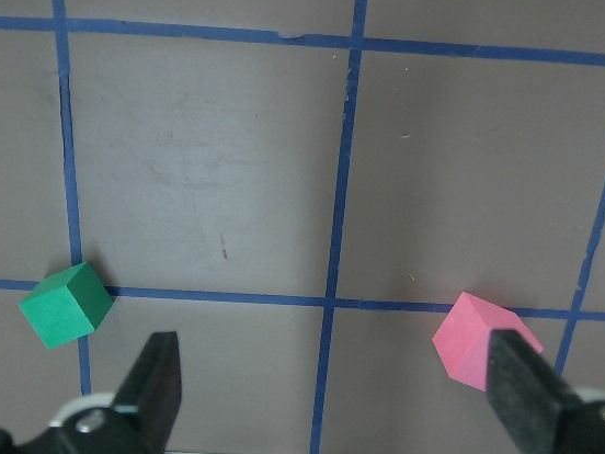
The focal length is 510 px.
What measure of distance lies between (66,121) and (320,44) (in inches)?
8.82

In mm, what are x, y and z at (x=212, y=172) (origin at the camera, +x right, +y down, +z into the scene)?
(-80, -48, 450)

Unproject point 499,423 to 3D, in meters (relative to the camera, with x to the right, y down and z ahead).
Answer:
(0.210, 0.210, 0.553)

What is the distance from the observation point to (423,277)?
490 millimetres

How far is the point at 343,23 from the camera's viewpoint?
1.342 feet

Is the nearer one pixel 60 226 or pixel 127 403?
pixel 127 403

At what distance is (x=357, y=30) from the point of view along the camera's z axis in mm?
411

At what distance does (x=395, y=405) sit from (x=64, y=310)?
13.33 inches

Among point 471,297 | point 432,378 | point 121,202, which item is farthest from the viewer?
point 432,378

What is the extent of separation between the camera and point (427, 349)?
1.700 ft

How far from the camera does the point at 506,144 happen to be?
44.6 cm

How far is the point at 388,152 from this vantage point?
44.7cm

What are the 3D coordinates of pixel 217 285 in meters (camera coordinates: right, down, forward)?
(-0.081, 0.056, 0.489)

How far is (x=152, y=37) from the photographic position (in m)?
0.41

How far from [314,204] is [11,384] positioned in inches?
14.30

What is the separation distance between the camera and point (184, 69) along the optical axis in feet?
1.37

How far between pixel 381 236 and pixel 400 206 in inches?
1.28

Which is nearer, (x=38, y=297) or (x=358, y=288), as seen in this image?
(x=38, y=297)

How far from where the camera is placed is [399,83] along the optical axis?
426mm

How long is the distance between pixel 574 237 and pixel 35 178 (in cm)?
49.2

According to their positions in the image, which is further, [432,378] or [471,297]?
[432,378]

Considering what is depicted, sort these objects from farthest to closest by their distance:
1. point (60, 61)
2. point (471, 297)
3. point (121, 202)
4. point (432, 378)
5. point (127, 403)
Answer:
point (432, 378), point (471, 297), point (121, 202), point (60, 61), point (127, 403)

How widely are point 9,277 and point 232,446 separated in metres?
0.29
